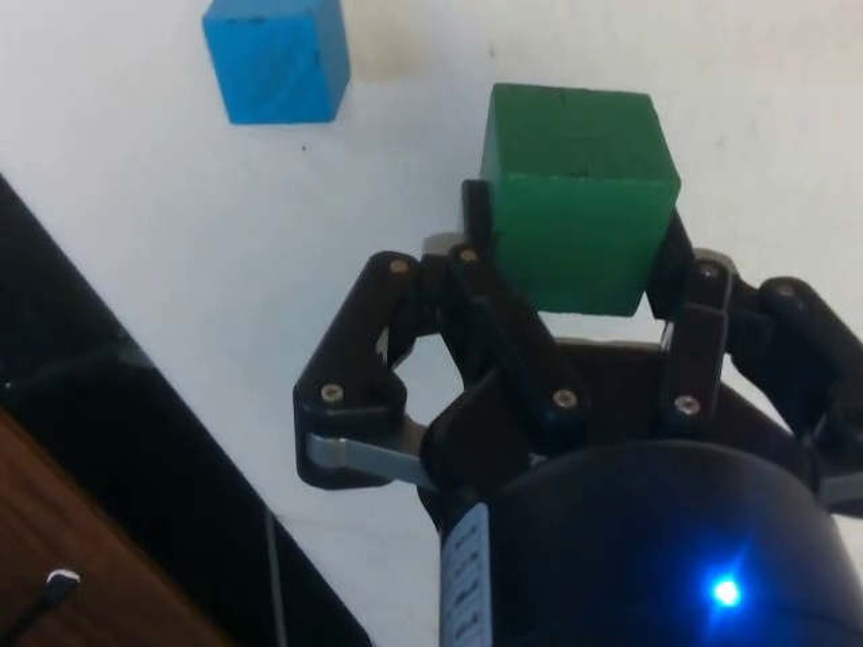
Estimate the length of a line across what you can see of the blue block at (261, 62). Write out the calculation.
True size ≈ 6.5 cm
Endpoints: (212, 62), (348, 62)
Size in pixels = 348 - 212 = 136 px
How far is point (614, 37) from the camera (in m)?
0.38
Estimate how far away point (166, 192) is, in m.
0.47
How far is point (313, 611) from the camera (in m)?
0.82
